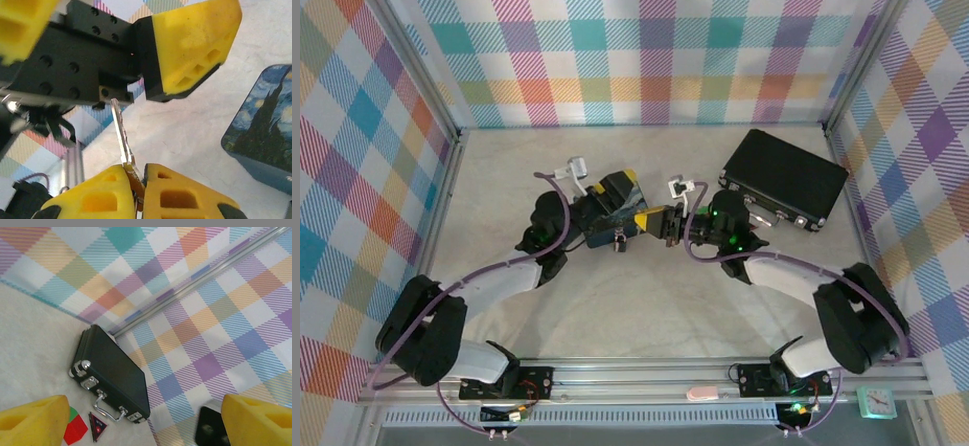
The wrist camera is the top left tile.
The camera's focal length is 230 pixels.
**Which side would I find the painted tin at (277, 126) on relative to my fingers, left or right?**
right

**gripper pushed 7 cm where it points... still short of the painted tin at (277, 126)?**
yes

